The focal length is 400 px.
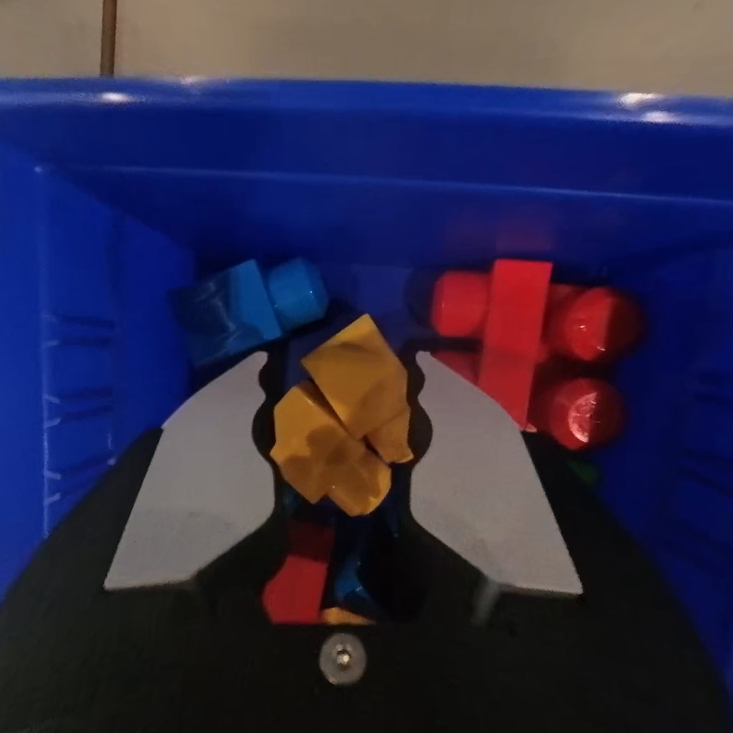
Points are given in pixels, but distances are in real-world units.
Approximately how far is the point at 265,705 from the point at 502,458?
63 millimetres

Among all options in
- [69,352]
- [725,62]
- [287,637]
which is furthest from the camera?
[725,62]

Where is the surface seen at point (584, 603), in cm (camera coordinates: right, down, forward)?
(3.2, 3.6, 6.1)

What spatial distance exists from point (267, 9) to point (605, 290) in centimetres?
18.1

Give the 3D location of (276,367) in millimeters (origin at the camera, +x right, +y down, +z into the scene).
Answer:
(-43, 1, 181)

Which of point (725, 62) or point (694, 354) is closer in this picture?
point (694, 354)

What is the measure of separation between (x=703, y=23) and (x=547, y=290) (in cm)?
13.2

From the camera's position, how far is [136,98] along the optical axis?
79mm

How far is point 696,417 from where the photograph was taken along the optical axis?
12.7 centimetres

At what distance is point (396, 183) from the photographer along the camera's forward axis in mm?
104

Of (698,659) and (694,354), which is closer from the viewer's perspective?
(698,659)

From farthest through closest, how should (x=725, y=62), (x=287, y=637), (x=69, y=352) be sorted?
(x=725, y=62) → (x=69, y=352) → (x=287, y=637)

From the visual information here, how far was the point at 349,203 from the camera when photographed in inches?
4.64

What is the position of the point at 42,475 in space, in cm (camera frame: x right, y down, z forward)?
(-9.6, 3.2, 10.8)

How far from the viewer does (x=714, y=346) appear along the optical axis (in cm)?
12.6

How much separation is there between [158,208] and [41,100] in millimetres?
50

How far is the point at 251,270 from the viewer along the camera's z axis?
14.9 centimetres

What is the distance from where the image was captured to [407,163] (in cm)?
9.6

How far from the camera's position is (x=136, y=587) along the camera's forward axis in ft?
0.187

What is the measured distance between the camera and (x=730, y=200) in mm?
101

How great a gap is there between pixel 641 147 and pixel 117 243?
0.148 m

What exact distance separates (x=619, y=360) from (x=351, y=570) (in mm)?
134
